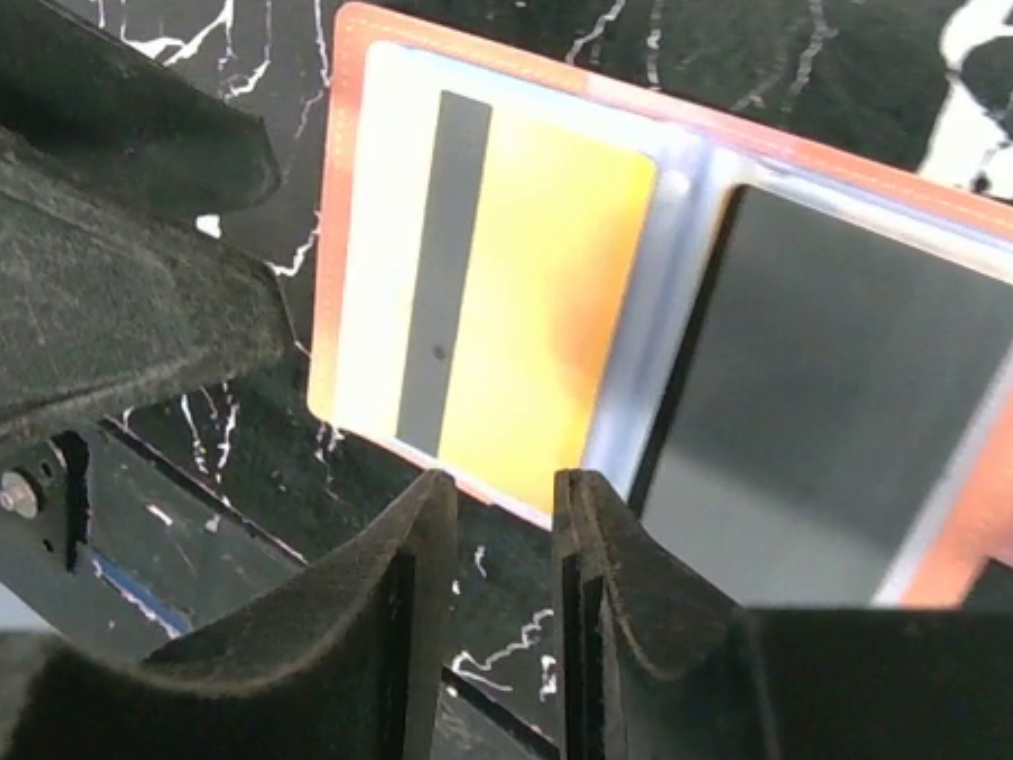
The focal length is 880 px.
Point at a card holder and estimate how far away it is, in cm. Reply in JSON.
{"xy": [695, 158], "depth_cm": 15.9}
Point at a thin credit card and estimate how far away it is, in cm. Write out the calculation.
Position in the image: (846, 353)
Endpoints: (674, 365), (949, 468)
Size in pixels = √((949 − 674)² + (468 − 365)²) = 294 px
Physical size ≈ 5.3 cm
Depth = focal length × physical size / size in pixels = 880 × 5.3 / 294 = 15.9 cm
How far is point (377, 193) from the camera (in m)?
0.195
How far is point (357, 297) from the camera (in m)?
0.210
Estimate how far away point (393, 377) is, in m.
0.213
